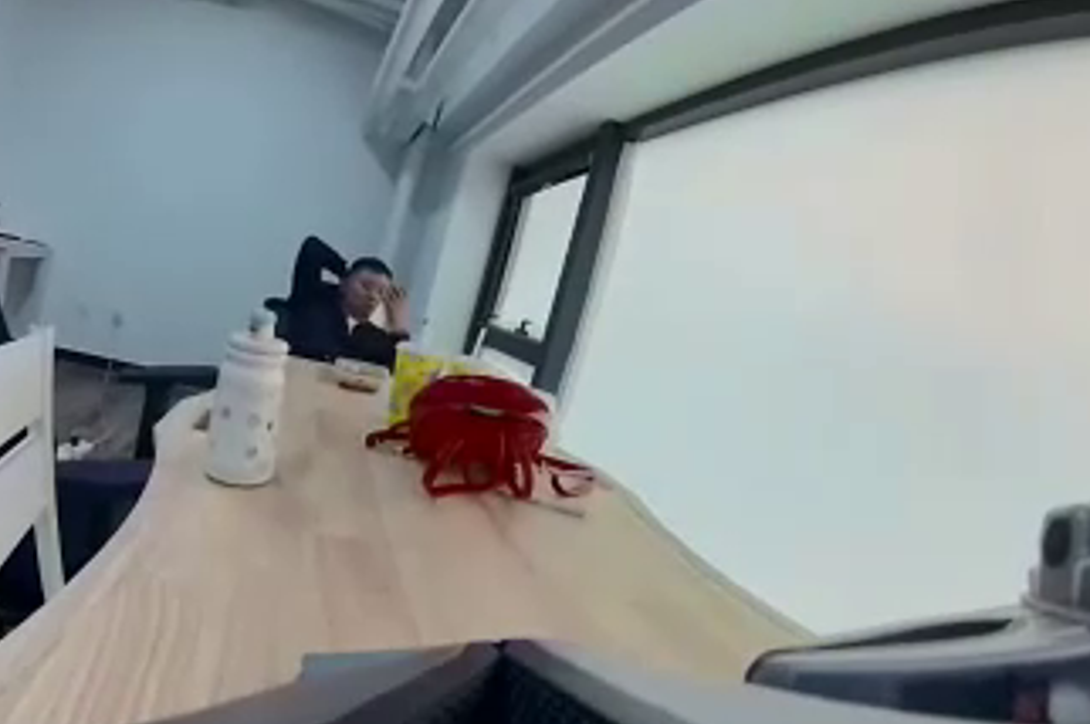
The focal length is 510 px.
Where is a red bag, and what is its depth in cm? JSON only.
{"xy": [475, 438], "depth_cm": 68.3}
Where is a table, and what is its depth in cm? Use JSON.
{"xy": [235, 590], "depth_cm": 35.7}
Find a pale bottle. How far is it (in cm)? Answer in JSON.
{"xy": [248, 407], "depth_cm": 51.5}
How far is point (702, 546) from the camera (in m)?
1.128
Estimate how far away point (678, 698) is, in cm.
7.6
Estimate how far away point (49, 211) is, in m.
2.617
